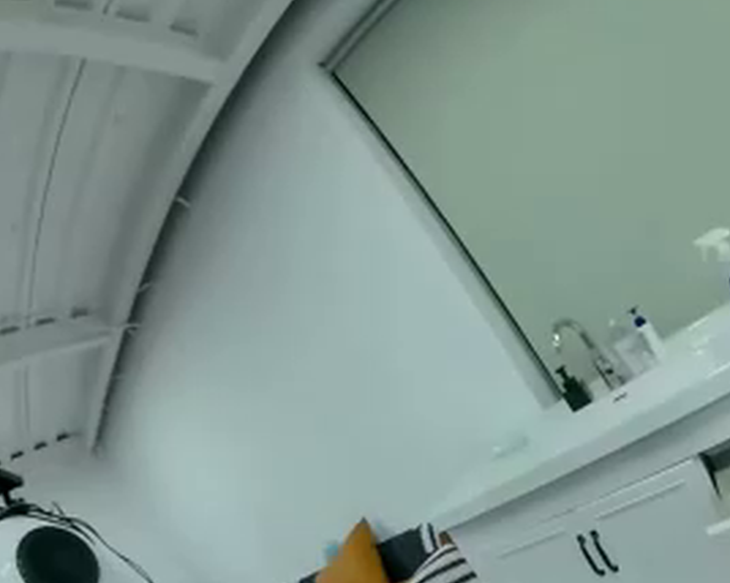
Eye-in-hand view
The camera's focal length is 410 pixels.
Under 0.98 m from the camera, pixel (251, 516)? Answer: No.
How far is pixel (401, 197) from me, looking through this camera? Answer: 1.54 m.
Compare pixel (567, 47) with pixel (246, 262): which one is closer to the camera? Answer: Pixel (567, 47).
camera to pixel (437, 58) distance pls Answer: 1.64 m.
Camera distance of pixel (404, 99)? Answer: 1.73 m.
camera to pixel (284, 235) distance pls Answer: 1.93 m.
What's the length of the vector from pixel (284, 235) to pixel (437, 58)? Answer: 0.96 m.
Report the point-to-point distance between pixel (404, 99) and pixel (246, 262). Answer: 1.03 m.
